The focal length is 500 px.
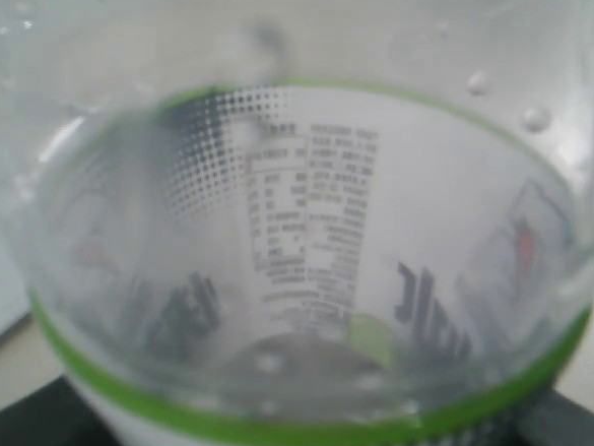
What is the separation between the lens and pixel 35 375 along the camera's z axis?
0.739 ft

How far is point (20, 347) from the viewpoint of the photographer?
23.6 centimetres

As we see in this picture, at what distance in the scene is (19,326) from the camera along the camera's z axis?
0.805 feet

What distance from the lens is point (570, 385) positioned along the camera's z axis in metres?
0.209
